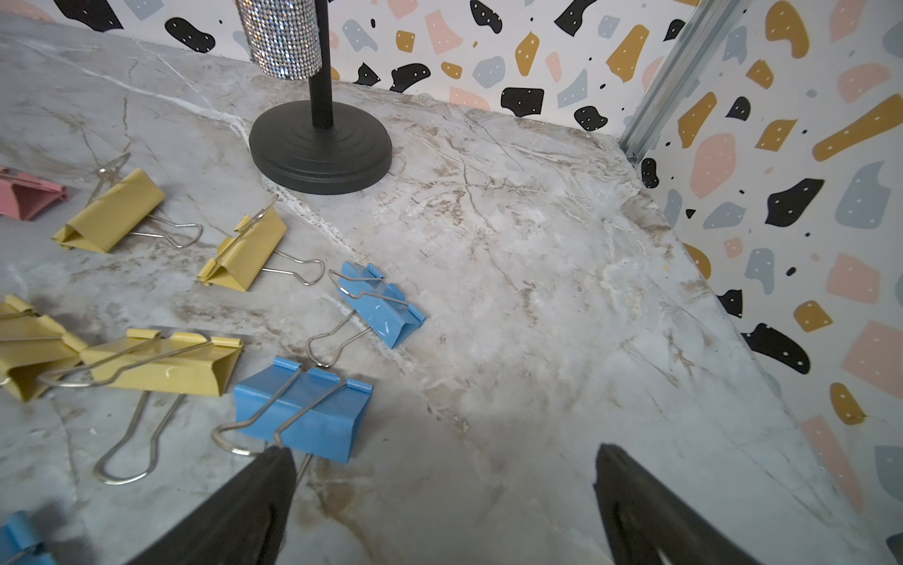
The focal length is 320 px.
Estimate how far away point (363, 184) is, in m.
0.253
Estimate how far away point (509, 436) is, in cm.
16.2
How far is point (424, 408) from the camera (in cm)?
16.3
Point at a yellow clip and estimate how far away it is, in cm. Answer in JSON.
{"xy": [195, 371], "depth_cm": 13.7}
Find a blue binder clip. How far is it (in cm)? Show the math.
Location: (283, 393)
Edge pixels: (234, 398), (355, 435)
Span in the image = √((355 - 234)² + (435 - 398)²) = 127 px
Real span ≈ 5.2 cm
Depth = focal length · real span / span in the image = 320 · 5.2 / 127 = 13.1 cm
